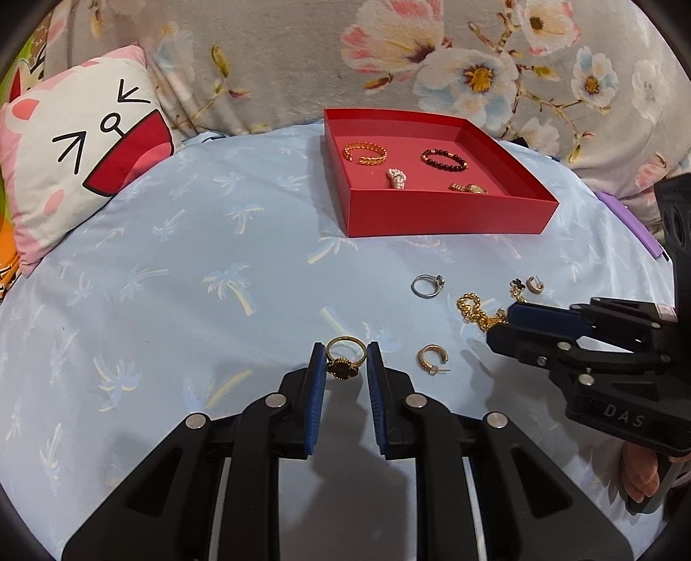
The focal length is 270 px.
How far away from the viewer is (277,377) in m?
0.14

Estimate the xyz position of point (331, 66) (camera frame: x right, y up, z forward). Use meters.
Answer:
(-0.024, 0.378, 0.359)

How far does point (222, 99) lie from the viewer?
0.39 meters

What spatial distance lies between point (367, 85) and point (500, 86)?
274mm

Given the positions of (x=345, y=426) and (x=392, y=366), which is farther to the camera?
(x=392, y=366)

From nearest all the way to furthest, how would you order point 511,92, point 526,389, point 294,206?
point 526,389 → point 294,206 → point 511,92

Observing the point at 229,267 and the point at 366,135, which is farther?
the point at 366,135

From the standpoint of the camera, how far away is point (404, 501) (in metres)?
0.09

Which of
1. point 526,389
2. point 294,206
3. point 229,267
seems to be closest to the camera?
point 526,389

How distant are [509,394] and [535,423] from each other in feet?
0.09

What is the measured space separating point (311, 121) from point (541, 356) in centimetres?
52.4

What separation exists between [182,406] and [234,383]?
0.04m

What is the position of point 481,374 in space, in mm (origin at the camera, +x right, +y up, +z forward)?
(83, -57, 140)

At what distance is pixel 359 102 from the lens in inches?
16.68

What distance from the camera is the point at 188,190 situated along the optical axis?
287mm

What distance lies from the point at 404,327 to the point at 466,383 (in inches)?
2.08

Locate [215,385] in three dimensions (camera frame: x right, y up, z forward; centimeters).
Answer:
(-7.2, -5.9, 12.8)

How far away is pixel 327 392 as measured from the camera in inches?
5.19

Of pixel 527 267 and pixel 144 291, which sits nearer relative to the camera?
pixel 144 291

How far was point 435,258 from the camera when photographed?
0.697 feet

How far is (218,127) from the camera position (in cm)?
43.2

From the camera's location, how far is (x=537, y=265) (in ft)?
0.71

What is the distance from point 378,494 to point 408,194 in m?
0.20
